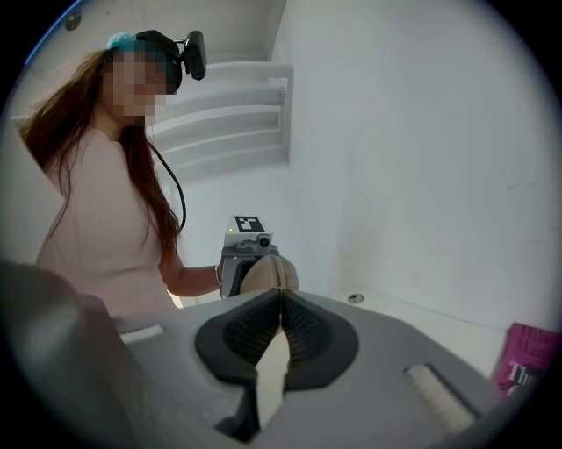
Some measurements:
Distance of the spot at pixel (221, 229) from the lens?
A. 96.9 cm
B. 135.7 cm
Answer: A.
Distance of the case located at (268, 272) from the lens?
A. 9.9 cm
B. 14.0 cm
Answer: B.
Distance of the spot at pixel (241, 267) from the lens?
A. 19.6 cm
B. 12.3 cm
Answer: A.
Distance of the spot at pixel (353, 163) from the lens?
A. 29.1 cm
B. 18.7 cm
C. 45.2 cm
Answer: C.
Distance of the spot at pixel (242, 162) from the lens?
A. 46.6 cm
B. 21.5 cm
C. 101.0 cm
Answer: C.
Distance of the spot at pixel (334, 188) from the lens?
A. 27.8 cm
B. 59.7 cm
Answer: B.
